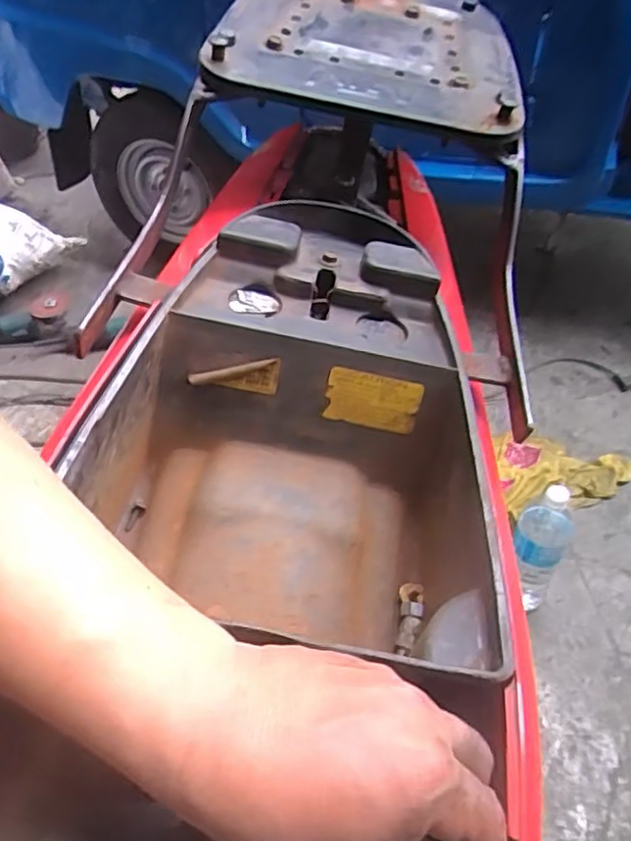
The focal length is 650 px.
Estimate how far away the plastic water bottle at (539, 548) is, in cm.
98.1
